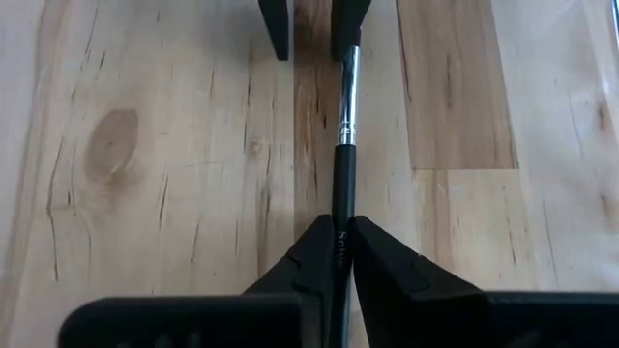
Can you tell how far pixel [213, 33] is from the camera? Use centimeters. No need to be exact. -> 10 cm
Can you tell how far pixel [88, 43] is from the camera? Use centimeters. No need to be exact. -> 9 cm
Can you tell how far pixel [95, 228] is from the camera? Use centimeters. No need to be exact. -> 8 cm
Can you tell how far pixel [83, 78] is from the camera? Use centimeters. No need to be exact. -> 9 cm
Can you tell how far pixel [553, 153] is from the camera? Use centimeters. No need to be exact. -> 10 cm
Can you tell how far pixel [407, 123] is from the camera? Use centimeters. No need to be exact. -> 10 cm
